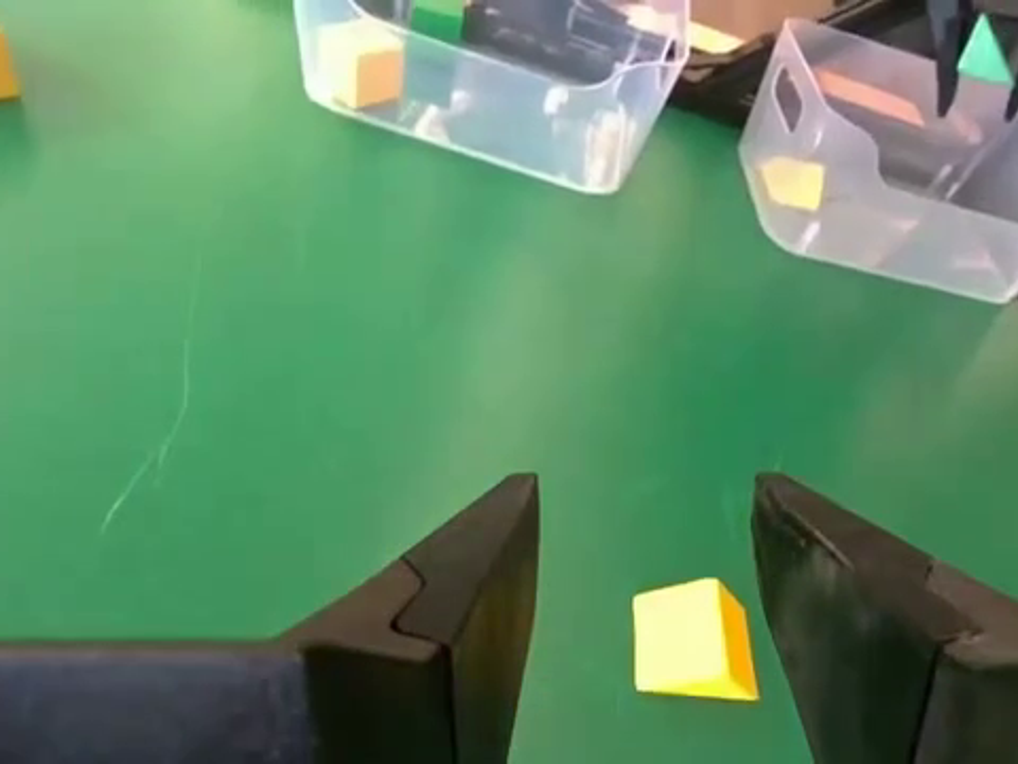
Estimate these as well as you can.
What's the minimum gripper opening that fits around the yellow wedge block at (692,635)?
=> 36 millimetres
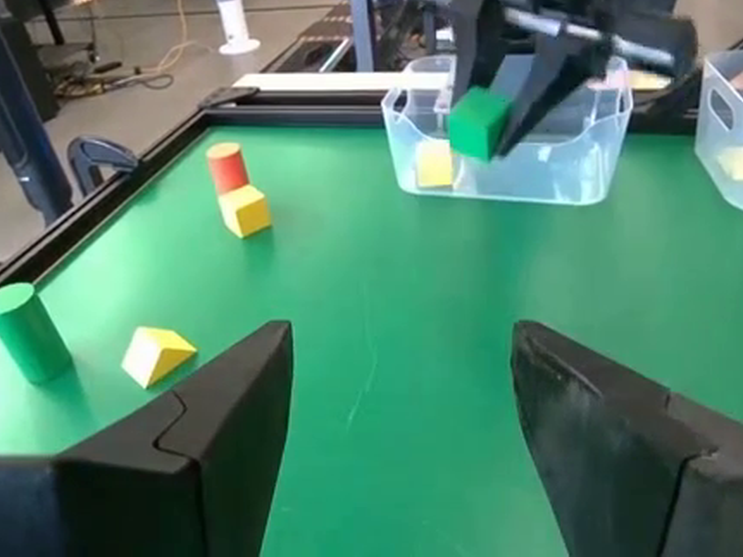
What's the minimum gripper opening that fits around the block at (480,121)?
=> 32 millimetres
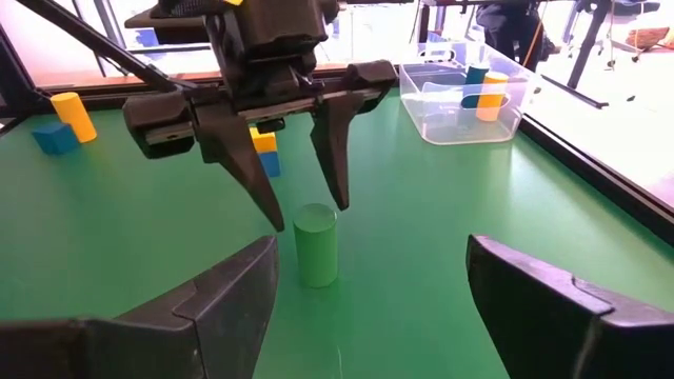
What's the minimum gripper opening that fits around the cylinder at (315,244)?
=> 29 millimetres
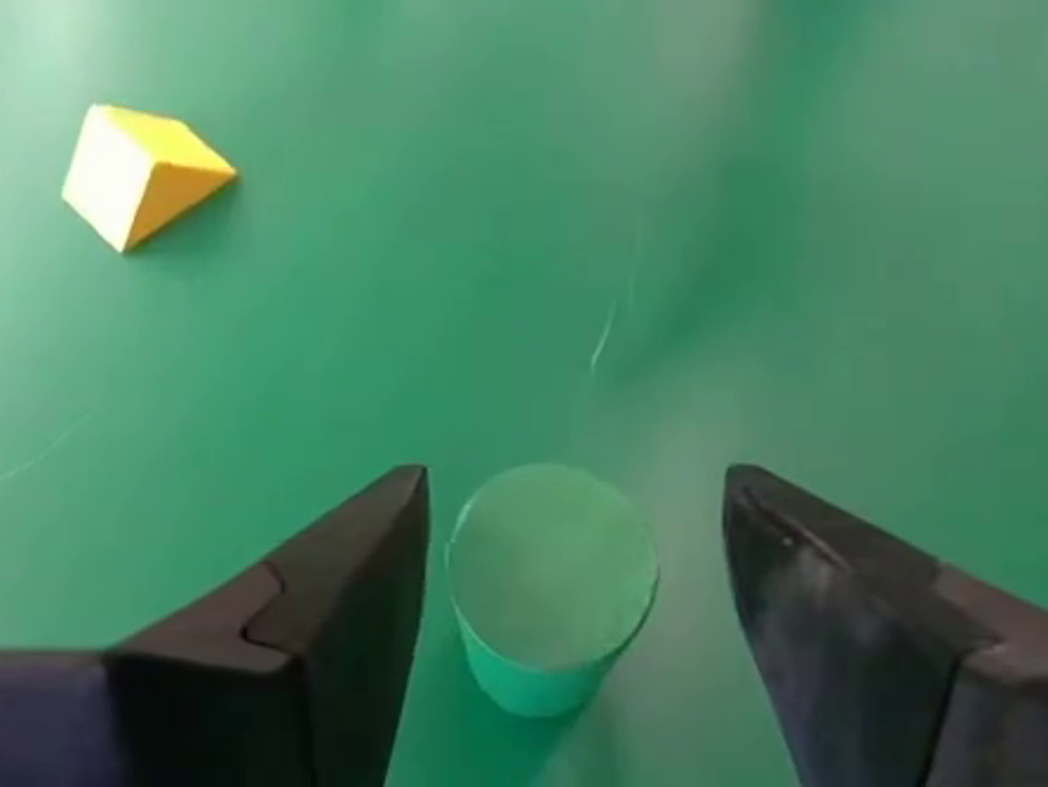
What's the minimum gripper opening that fits around the yellow wedge at (142,172)?
=> 35 millimetres
